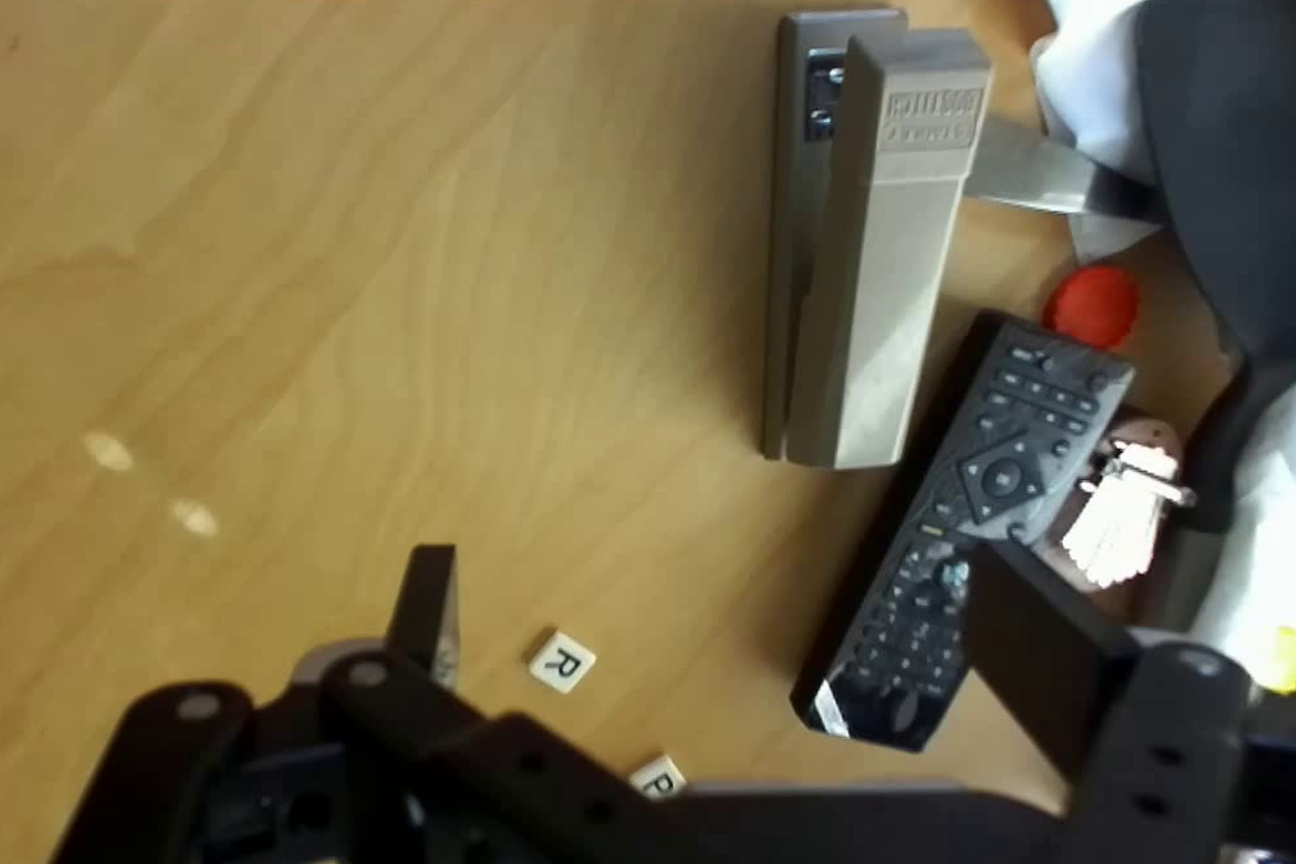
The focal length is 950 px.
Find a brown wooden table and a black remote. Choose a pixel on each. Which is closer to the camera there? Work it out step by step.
Brown wooden table: pixel (287, 309), depth ≈ 29.7 cm
Black remote: pixel (936, 567), depth ≈ 33.3 cm
Comparison: 29.7 < 33.3
Answer: brown wooden table
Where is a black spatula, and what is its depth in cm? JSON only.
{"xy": [1252, 151], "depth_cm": 30.4}
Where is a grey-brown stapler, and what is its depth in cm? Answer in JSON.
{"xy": [889, 254], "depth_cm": 28.6}
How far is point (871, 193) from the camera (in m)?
0.276
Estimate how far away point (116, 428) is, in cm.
30.2
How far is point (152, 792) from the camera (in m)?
0.093
